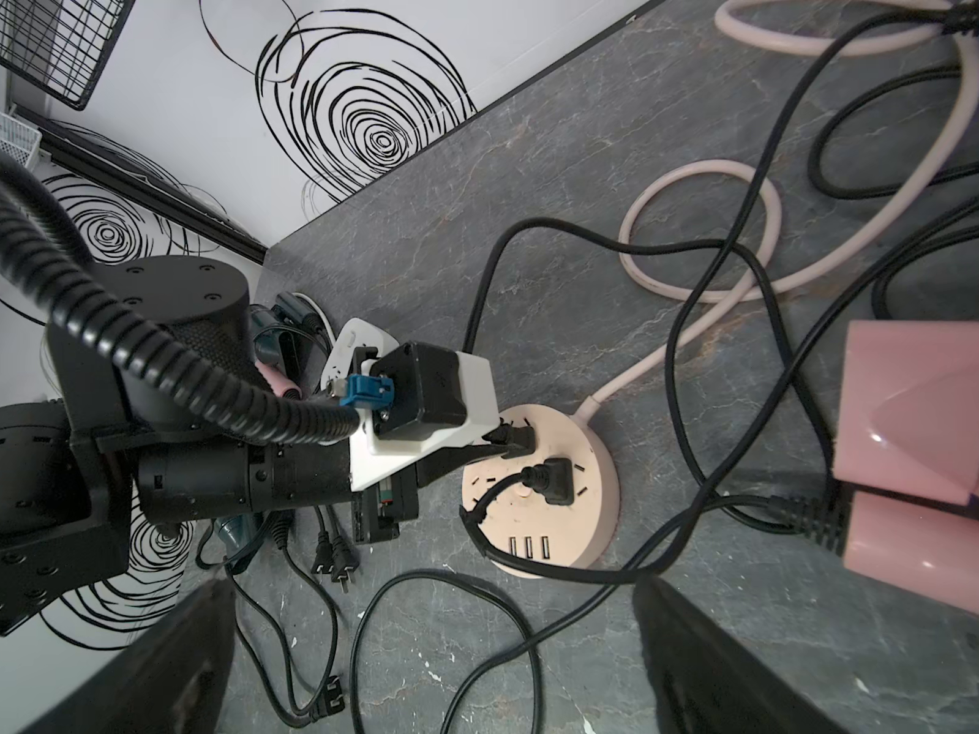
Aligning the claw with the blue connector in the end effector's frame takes twenty-six millimetres left and twelve millimetres up.
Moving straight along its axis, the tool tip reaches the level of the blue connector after sixty-nine millimetres.
